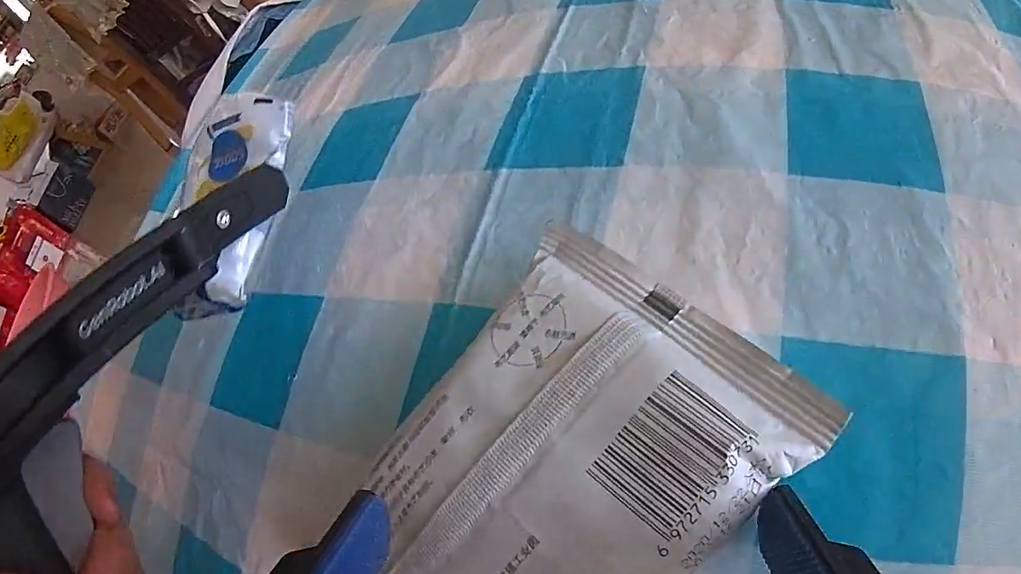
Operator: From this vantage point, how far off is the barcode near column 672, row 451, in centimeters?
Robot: Approximately 11.7 cm.
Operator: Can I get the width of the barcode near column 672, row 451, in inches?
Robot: I'd estimate 1.2 in.
